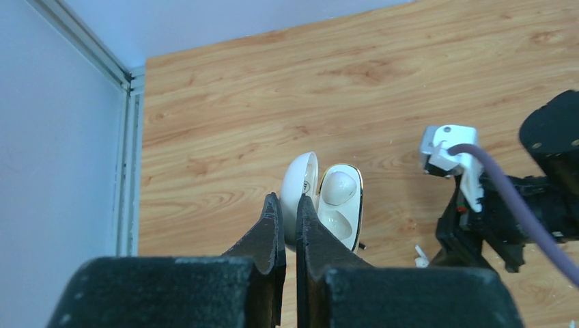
Q: Looking at this photo, what's the depth of the open white charging case located at (340,203) in cm?
A: 14.9 centimeters
Q: Please identify which of the surface at (105,127) and the surface at (220,309) is nearest the camera.
A: The surface at (220,309)
Q: How far does the surface at (557,55) lie from the point of view of this shot in cm?
A: 50.5 centimeters
Q: Looking at this photo, what's the depth of the surface at (261,172) in cm?
A: 48.3 centimeters
